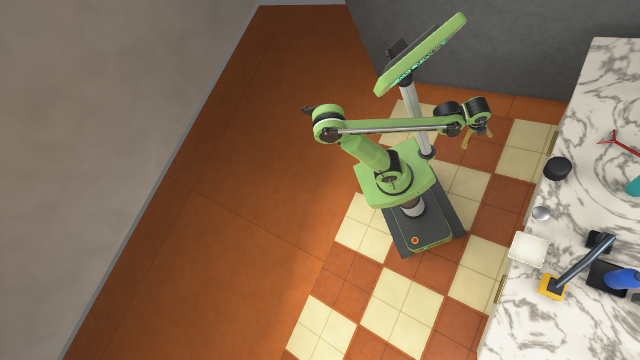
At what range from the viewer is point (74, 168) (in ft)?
10.96

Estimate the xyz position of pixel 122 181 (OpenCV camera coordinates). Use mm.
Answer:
(-2488, 19, 3789)

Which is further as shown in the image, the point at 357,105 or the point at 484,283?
the point at 357,105

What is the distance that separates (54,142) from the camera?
3135 millimetres

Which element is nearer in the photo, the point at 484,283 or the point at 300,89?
the point at 484,283

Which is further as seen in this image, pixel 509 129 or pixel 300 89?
pixel 300 89

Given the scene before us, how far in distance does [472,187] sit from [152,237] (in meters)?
3.66

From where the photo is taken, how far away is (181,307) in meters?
3.21

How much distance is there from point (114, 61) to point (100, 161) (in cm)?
115.2

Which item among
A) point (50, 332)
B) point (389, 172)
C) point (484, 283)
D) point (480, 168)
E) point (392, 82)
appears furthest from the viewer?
point (50, 332)

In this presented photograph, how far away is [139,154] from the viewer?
3.86 m

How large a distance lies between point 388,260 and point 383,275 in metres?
0.12

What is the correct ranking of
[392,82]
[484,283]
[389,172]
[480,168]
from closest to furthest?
1. [392,82]
2. [389,172]
3. [484,283]
4. [480,168]

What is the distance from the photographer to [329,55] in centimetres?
352.6

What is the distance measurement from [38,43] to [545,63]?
4.27 meters

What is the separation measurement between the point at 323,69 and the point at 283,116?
71.5cm

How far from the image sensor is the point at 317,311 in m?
2.56

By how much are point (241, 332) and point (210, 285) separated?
622 mm

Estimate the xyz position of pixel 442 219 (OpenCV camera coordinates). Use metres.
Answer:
(0.875, 0.282, 2.149)

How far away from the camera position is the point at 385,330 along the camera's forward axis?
2281mm

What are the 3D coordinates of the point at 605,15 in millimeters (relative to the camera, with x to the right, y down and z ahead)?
(1510, -870, 1591)

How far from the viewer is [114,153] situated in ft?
11.88

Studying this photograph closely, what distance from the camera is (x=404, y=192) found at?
157.8 centimetres
